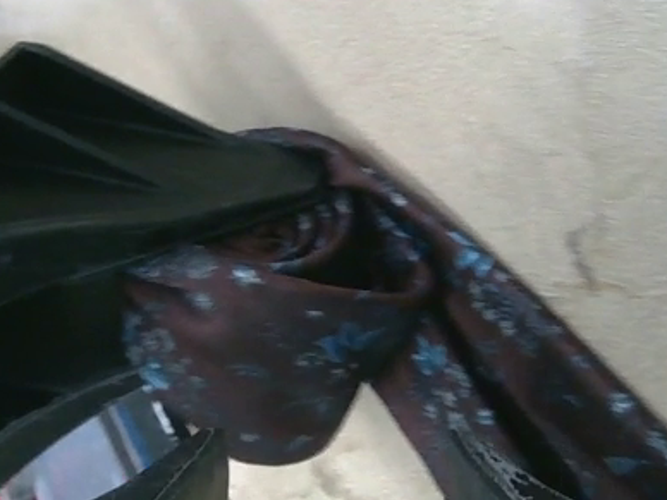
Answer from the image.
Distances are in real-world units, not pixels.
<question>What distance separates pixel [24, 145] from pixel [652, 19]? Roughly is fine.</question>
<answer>13 centimetres</answer>
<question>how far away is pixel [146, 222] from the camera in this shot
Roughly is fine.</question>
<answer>16 centimetres</answer>
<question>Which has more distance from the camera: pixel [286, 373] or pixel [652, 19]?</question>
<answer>pixel [286, 373]</answer>
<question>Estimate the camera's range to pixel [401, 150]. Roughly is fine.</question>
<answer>18 centimetres</answer>
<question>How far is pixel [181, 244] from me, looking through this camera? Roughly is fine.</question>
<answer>17 centimetres</answer>
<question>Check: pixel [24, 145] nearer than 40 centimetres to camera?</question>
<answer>yes</answer>
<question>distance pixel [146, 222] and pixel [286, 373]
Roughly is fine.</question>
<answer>4 centimetres</answer>
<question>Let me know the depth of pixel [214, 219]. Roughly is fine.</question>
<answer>17 centimetres</answer>
